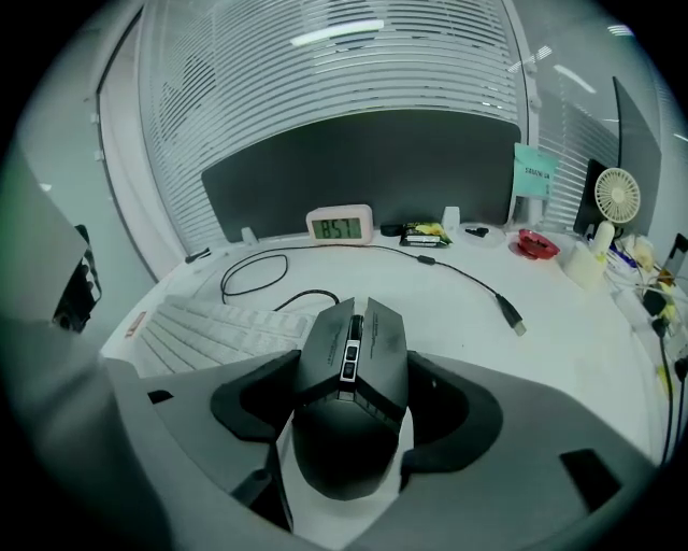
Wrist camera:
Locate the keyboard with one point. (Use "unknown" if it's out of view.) (210, 328)
